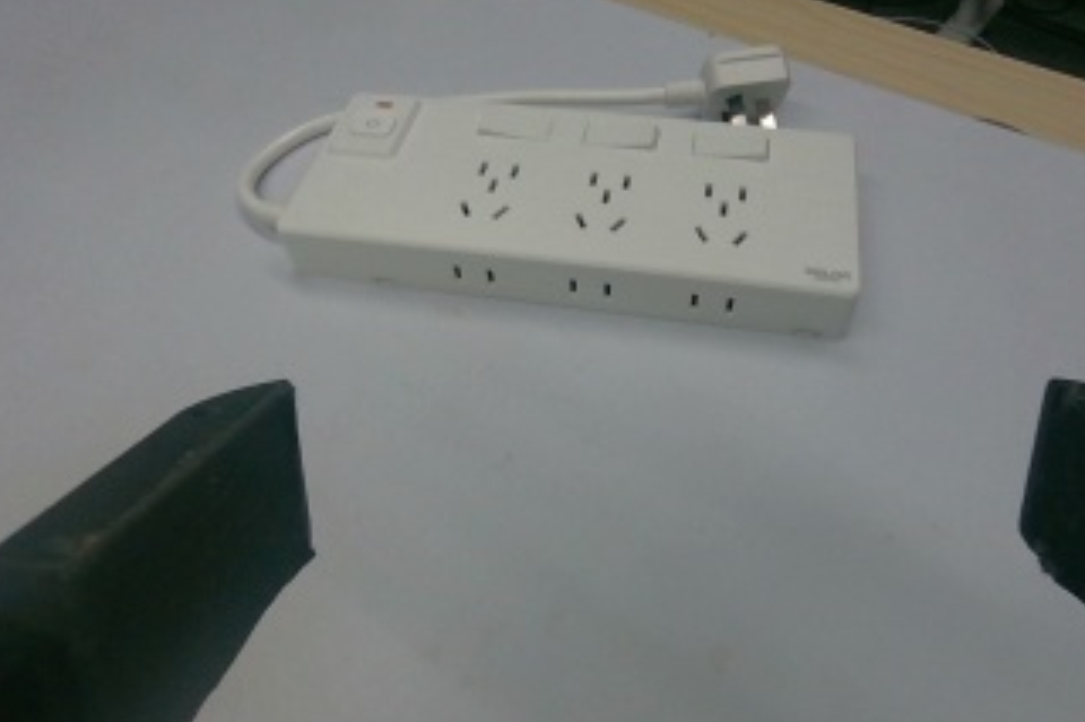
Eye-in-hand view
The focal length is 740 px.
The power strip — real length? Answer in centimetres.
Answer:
Approximately 20.9 centimetres.
